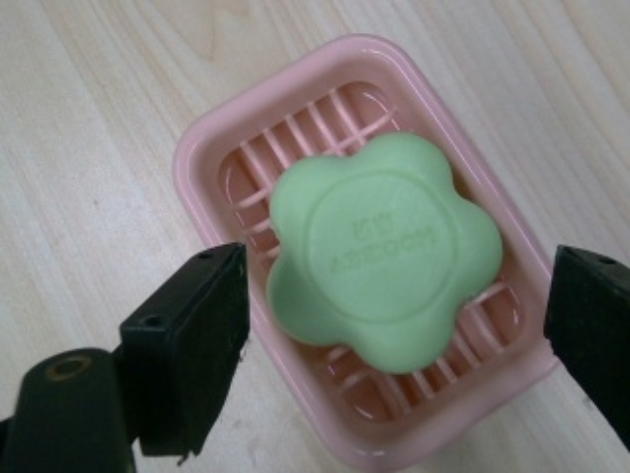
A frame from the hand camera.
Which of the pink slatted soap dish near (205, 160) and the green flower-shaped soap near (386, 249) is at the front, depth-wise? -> green flower-shaped soap
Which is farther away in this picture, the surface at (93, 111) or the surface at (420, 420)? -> surface at (93, 111)
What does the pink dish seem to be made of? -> Glossy plastic
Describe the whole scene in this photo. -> A green, flower-shaped bar of soap sits in a pink slatted dish on a pale wood-grain surface. Dark gripper fingers reach in from the left and right edges of the view.
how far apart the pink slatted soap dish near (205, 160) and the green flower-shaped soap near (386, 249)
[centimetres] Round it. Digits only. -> 7
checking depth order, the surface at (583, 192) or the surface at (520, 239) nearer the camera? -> surface at (520, 239)
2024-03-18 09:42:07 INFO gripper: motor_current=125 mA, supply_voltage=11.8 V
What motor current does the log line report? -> The log line reports a motor current of 125 mA.
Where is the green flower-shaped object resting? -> It is resting in the pink slatted dish.
